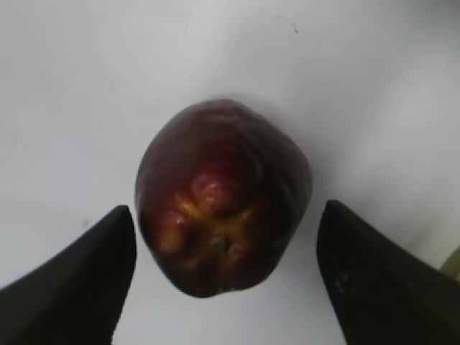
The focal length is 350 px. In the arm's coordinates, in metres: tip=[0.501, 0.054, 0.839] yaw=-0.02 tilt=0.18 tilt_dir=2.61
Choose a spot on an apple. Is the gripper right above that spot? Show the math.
Apple: pixel (224, 195)
Spot straight below the gripper: (228, 233)
Gap right in the image ≈ 0.002 m
Gap up in the image ≈ 0.023 m
Image right, in the arm's axes = (cos(yaw), sin(yaw)) = (cos(-0.02), sin(-0.02)) = (1.000, -0.020)
Image up, in the arm's axes = (-sin(yaw), cos(yaw)) = (0.020, 1.000)
Move = gap right × image right + gap up × image up = 0.002 × (1.000, -0.020) + 0.023 × (0.020, 1.000) = (0.002, 0.023) m
Target = tip + move = (0.501, 0.054) + (0.002, 0.023) = (0.503, 0.077) m
Length of the move = √(0.002² + 0.023²) = 0.023 m
Lined up (within 0.02 m)? 0.023 ≥ 0.02, so no
